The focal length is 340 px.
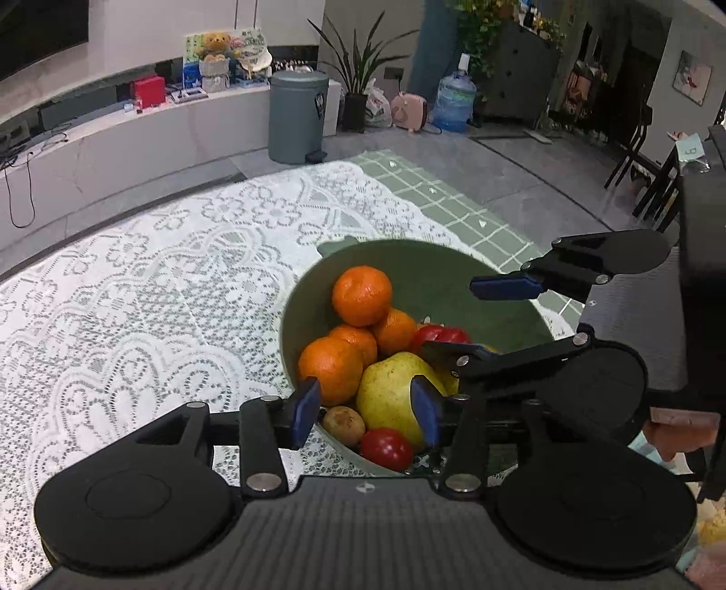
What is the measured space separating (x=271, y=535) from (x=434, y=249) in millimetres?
262

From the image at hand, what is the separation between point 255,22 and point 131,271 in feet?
5.25

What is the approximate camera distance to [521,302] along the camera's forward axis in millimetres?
258

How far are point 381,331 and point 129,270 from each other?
291 millimetres

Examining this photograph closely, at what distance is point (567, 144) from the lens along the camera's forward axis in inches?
112.52

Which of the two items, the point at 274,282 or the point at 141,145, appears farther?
the point at 141,145

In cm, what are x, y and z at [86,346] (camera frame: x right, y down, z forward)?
(-26.9, 4.2, 24.3)

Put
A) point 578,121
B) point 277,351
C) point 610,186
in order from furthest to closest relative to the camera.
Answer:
point 578,121 → point 610,186 → point 277,351

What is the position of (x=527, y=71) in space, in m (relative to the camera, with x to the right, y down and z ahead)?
(1.394, -1.995, 2.158)

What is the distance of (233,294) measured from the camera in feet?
1.04

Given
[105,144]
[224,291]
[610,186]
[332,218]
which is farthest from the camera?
[610,186]

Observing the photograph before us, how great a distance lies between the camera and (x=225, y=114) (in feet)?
4.01

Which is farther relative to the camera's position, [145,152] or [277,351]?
[145,152]

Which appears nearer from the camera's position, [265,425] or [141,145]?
[265,425]

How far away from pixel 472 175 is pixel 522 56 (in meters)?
1.59

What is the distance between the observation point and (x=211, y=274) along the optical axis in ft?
1.09

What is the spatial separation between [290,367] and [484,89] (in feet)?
8.71

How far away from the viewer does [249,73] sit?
1.26 meters

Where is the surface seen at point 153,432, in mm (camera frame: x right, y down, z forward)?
(-58, 35, 74)

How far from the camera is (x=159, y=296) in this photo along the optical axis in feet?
0.99

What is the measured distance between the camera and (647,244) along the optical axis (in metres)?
0.13

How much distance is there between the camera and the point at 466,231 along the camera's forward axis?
456mm

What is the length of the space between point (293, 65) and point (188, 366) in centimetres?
172.6
